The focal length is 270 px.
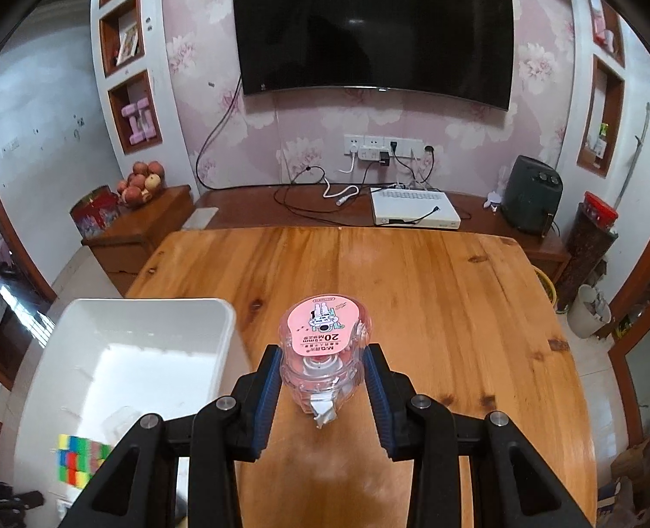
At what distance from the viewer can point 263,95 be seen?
95.6cm

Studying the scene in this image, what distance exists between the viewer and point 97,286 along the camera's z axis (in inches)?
52.29

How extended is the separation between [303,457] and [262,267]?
0.841 ft

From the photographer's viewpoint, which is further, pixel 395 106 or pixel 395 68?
pixel 395 106

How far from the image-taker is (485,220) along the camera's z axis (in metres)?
0.985

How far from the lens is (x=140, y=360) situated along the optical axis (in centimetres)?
25.6

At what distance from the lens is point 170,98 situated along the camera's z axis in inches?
34.55

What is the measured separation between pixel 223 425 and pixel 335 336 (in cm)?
6.1

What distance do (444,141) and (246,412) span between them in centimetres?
124.2

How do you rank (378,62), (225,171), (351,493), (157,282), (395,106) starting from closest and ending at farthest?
(351,493) < (157,282) < (378,62) < (395,106) < (225,171)

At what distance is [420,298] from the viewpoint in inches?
12.49

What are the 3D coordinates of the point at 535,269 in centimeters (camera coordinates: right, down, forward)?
(87.8, 0.3, 85.4)

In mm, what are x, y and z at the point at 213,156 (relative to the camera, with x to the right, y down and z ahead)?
(-551, -545, 1166)

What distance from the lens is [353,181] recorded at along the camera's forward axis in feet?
3.952

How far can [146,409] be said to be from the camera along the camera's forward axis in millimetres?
210

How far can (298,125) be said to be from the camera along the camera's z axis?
1.048m

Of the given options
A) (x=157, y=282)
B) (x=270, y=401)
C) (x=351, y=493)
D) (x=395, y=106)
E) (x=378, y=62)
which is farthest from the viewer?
(x=395, y=106)

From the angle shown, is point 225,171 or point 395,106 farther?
point 225,171

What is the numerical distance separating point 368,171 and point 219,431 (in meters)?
1.223

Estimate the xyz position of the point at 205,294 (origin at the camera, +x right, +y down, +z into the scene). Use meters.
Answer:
(-0.164, 0.040, 0.340)

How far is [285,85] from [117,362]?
1.053 metres

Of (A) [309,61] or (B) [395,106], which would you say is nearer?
(A) [309,61]

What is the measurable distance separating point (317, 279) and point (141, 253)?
37.00 inches
